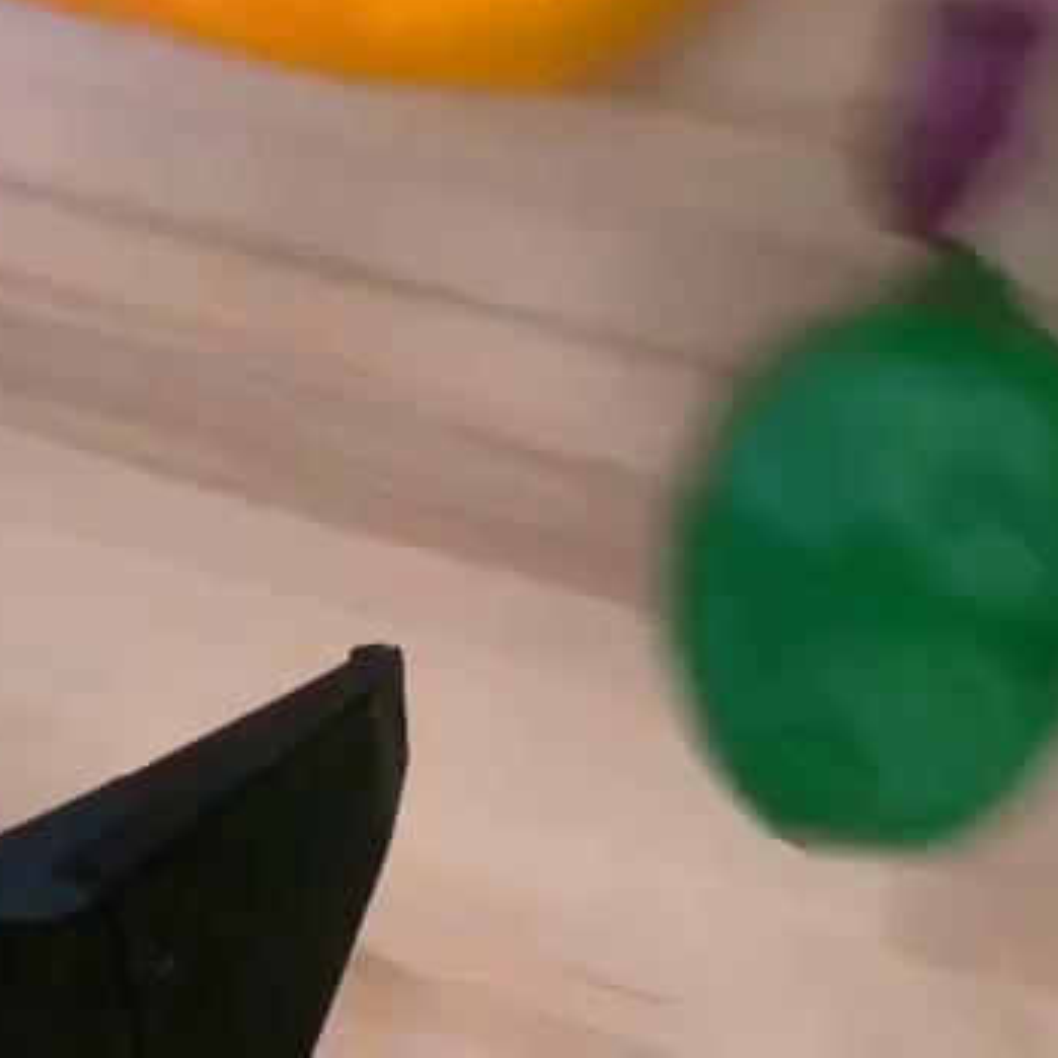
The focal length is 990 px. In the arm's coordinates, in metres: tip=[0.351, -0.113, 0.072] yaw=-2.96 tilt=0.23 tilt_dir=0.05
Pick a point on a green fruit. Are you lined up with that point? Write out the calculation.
Green fruit: at (898, 545)
Going straight down, the gripper lands at: (795, 594)
Offset right in the picture ≈ 0.014 m
Offset up in the picture ≈ 0.008 m
Picture right, in the arm's axes = (cos(yaw), sin(yaw)) = (cos(-2.96), sin(-2.96)) = (-0.984, -0.181)
Picture up, in the arm's axes = (-sin(yaw), cos(yaw)) = (0.181, -0.984)
Move = offset right * picture right + offset up * picture up = 0.014 * (-0.984, -0.181) + 0.008 * (0.181, -0.984) = (-0.012, -0.010) m
Target = tip + move = (0.351, -0.113) + (-0.012, -0.010) = (0.339, -0.123) m
Distance to move = sqrt((-0.012)^2 + (-0.010)^2) = 0.016 m
Lined up (within 0.02 m)? 0.016 < 0.02, so yes
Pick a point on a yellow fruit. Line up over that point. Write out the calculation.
Yellow fruit: at (518, 25)
Going straight down, the gripper lands at: (795, 594)
Offset right in the picture ≈ -0.039 m
Offset up in the picture ≈ 0.072 m
Picture right, in the arm's axes = (cos(yaw), sin(yaw)) = (cos(-2.96), sin(-2.96)) = (-0.984, -0.181)
Picture up, in the arm's axes = (-sin(yaw), cos(yaw)) = (0.181, -0.984)
Move = offset right * picture right + offset up * picture up = -0.039 * (-0.984, -0.181) + 0.072 * (0.181, -0.984) = (0.051, -0.064) m
Target = tip + move = (0.351, -0.113) + (0.051, -0.064) = (0.402, -0.177) m
Distance to move = sqrt(0.051^2 + (-0.064)^2) = 0.082 m
Lined up before the move (within 0.02 m)? 0.082 >= 0.02, so no
